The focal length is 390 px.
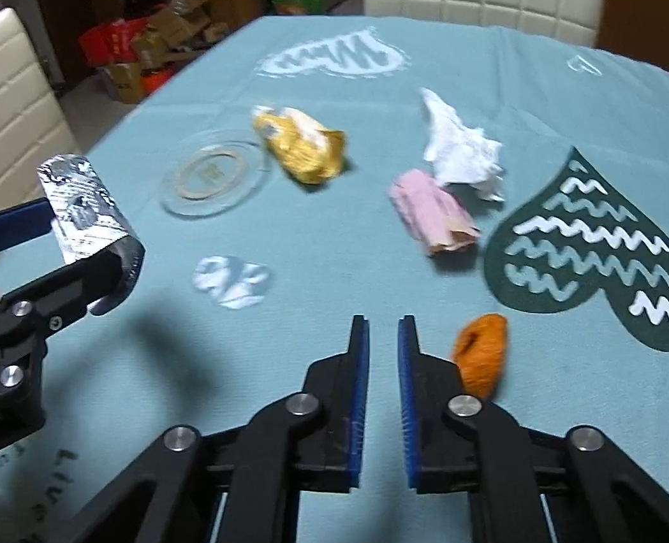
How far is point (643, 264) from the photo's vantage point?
182 millimetres

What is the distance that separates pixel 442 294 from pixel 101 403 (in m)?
0.192

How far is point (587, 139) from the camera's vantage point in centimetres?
25.7

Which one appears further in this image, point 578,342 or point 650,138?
point 650,138

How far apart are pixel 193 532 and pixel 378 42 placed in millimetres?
473

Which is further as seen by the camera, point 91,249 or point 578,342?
point 578,342

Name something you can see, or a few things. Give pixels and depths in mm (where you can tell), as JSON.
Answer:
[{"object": "clear glass dish", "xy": [213, 177]}, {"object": "orange peel", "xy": [481, 355], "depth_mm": 143}, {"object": "blue tablecloth", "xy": [651, 412], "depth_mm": 134}, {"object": "yellow wrapper", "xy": [301, 145], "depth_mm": 254}]

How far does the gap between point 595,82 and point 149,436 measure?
0.485 meters

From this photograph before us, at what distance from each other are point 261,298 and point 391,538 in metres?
0.134

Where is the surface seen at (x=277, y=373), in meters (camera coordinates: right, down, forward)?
(-0.028, 0.048, 0.180)

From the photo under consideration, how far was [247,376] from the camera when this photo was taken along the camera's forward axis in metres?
0.181

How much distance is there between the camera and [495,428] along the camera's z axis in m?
0.067

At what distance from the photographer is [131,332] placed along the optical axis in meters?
0.203

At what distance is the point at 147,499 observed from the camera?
5.8 centimetres

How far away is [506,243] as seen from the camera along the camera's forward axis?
0.678 feet

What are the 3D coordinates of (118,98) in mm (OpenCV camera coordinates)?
(-1494, -1107, 2178)

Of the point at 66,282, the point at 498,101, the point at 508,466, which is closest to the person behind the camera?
the point at 508,466

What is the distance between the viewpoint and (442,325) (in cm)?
18.4
